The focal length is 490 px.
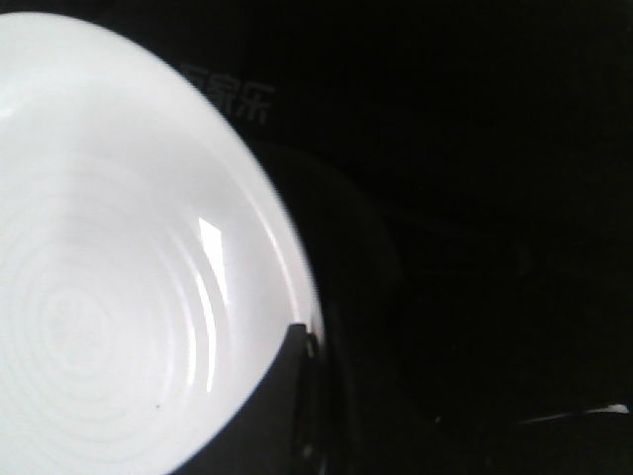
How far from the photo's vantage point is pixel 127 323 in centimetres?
13.7

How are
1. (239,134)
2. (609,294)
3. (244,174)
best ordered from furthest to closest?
(239,134) > (609,294) > (244,174)

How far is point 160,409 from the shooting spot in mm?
136

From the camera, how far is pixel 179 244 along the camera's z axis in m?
0.134

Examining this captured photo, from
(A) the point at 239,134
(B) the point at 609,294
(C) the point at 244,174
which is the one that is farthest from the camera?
(A) the point at 239,134

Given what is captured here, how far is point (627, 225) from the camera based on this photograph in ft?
0.503

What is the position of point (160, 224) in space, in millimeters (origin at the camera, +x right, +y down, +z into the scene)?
(-42, -1, 134)

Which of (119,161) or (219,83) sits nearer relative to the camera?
(119,161)

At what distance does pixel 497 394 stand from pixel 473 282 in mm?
36

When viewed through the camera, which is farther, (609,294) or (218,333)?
(609,294)

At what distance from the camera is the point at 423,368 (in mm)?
164

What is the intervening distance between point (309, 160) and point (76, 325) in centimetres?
9.4

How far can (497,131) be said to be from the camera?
0.550ft

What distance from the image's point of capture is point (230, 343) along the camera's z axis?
132 mm

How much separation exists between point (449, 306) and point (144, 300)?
0.312 feet

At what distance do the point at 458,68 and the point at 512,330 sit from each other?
0.091 metres

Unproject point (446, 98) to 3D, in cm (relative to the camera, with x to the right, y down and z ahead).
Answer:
(4.7, -4.5, 17.3)

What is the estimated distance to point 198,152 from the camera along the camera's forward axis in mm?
129

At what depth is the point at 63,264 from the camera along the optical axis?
5.48 inches

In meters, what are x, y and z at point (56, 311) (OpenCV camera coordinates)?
(-0.073, 0.024, 0.140)

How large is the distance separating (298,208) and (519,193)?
7.5cm

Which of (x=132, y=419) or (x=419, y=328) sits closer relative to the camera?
(x=132, y=419)
